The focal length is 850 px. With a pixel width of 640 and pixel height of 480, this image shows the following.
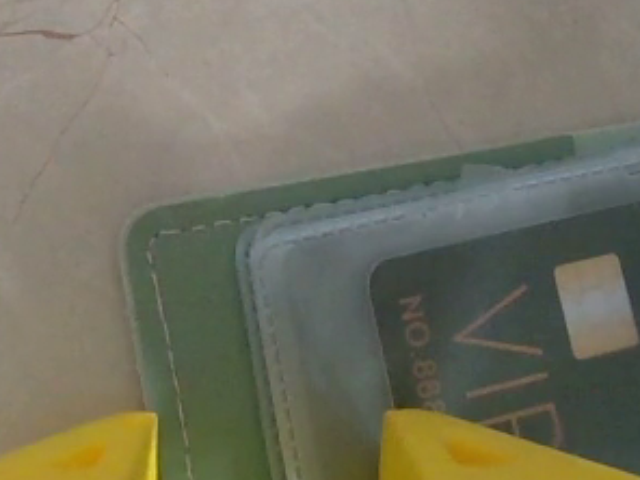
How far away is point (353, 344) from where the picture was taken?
0.100 m

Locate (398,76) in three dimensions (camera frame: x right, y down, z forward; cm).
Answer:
(1.0, -2.0, 10.5)

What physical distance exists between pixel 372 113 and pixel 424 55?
0.41 inches

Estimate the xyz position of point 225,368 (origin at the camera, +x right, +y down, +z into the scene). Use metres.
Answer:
(-0.011, 0.015, 0.100)

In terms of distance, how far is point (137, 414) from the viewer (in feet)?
0.294

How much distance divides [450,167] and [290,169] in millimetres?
21

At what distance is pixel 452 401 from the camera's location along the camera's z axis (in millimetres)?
102

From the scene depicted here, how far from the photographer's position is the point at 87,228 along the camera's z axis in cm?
9.5

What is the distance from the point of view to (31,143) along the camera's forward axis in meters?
0.093

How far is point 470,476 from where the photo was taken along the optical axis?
7.7cm

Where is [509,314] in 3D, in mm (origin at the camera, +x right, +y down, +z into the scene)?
(22, 9, 103)

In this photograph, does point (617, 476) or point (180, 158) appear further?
point (180, 158)

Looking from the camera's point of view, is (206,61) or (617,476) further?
(206,61)

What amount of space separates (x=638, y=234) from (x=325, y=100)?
0.138 feet

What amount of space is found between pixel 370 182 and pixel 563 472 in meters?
0.040

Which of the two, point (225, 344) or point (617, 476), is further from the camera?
point (225, 344)

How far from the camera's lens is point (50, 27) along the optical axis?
9.3 centimetres

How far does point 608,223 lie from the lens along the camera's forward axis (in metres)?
0.107

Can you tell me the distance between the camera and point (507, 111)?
0.359 ft
